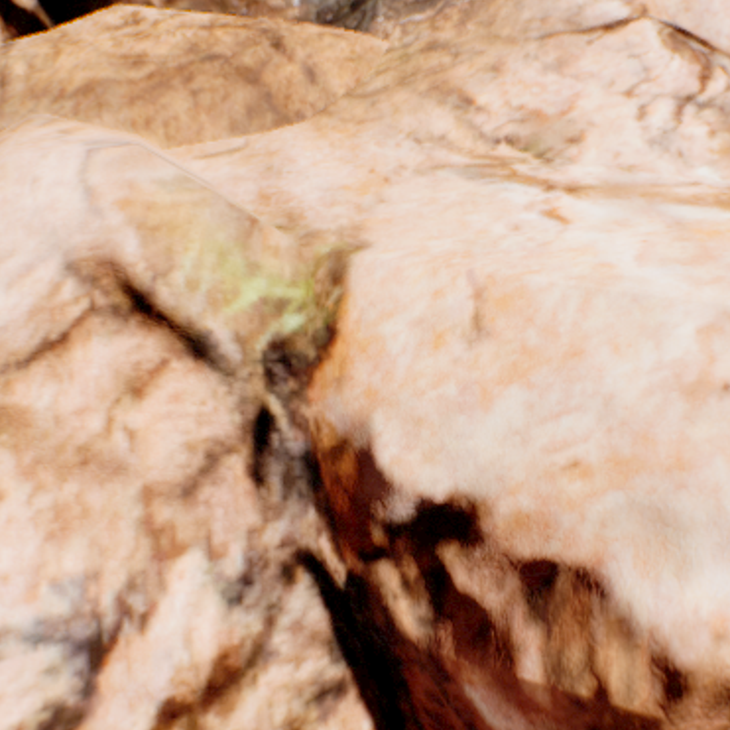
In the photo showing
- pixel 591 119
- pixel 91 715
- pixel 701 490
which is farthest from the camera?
pixel 591 119

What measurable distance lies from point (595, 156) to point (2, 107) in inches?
284

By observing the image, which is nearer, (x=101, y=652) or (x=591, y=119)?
(x=101, y=652)

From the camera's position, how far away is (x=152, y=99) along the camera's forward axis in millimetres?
8494

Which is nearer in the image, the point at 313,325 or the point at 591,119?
the point at 313,325

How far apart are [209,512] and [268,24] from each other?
7035 mm

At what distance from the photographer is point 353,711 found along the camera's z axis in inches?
207

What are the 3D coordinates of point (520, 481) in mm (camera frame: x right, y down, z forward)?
(1023, 754, 3956)

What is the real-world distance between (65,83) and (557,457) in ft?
26.2

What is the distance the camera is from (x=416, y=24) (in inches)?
333

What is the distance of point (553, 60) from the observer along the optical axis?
23.1 feet

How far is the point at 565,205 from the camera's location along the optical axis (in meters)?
5.36

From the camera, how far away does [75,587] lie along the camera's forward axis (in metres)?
5.01

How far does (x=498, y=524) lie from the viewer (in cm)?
398

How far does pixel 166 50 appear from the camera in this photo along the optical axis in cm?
870

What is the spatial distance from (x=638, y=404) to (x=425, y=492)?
62.6 inches

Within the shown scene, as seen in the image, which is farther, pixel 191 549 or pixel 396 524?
pixel 191 549

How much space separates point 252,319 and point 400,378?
1.49 m

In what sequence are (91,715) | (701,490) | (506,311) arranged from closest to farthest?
(701,490) → (506,311) → (91,715)

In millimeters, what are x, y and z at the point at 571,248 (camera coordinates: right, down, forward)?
(1584, -880, 4614)

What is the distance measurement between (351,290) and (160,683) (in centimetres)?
333

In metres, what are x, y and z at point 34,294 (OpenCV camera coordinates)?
(-2.52, -0.54, 5.38)

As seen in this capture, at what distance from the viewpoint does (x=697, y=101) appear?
5.75m
